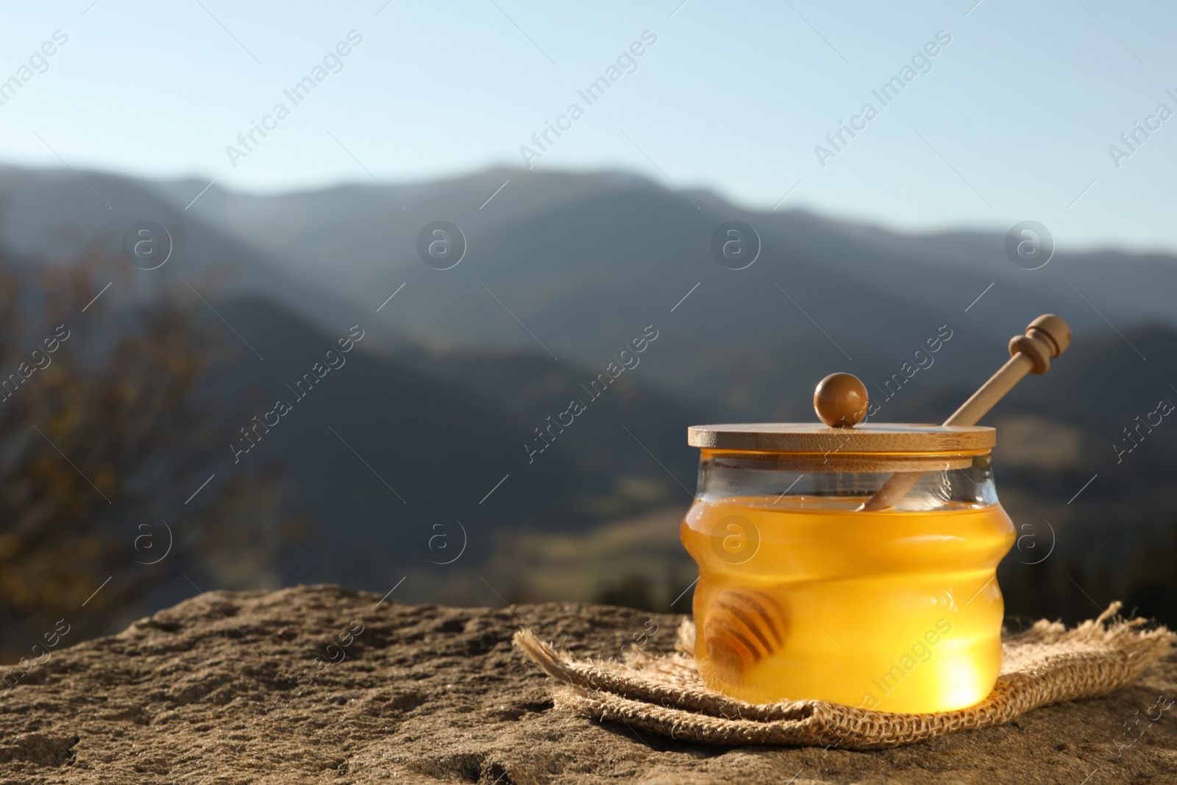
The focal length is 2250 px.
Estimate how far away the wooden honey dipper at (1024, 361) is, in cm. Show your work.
Edges: (872, 511), (1064, 320)
True size ~ 8.2 cm
Size in the image = sqrt((1064 - 872)**2 + (511 - 320)**2) = 271 px
Distance from the camera = focal length * true size / size in the image = 2250 * 8.2 / 271 = 68.1 cm
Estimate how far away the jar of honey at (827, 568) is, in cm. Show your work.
Edges: (680, 537), (1016, 537)
True size ~ 9.4 cm
Size in the image = 1016 - 680 = 336 px
Distance from the camera = focal length * true size / size in the image = 2250 * 9.4 / 336 = 62.9 cm
